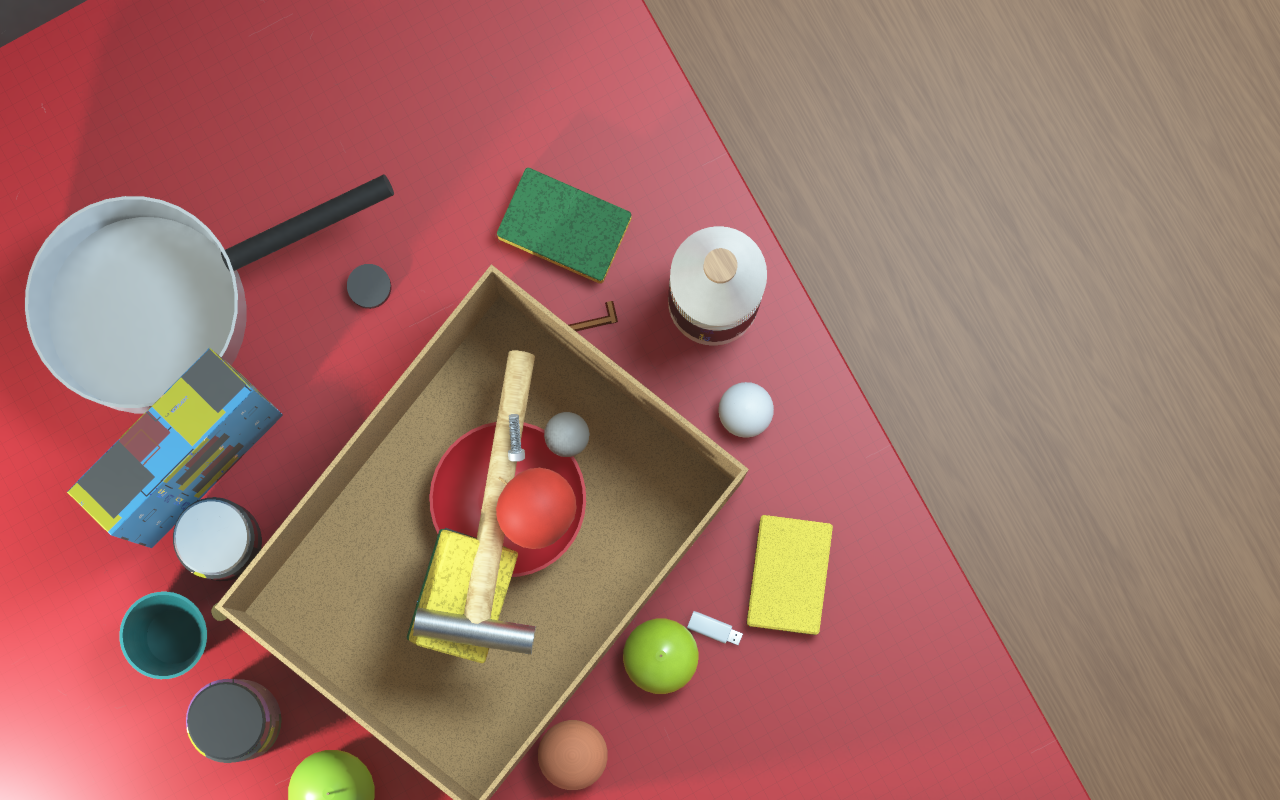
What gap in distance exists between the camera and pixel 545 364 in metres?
3.811

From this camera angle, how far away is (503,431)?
3.671 m

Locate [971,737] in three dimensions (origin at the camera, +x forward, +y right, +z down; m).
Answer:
(3.787, 0.318, 0.324)

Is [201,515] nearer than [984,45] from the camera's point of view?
Yes

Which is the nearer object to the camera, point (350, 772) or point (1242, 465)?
point (350, 772)

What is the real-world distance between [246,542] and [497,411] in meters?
0.283

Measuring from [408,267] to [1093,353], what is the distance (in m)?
1.060

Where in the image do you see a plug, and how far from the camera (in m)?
[713,628], 3.785 m

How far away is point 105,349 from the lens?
381.0 cm

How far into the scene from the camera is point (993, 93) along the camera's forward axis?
4.590 m

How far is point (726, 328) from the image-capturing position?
364.9cm

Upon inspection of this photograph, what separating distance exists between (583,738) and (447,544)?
0.240 metres

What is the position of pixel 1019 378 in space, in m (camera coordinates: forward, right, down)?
(4.565, 0.439, -0.025)

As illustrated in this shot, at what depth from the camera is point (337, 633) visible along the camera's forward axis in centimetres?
379.0

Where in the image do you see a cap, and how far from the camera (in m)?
(369, 286), 3.802 m

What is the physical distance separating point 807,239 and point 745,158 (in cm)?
11.9

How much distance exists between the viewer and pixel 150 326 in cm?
381.1

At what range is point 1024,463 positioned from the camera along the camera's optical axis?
14.952 ft
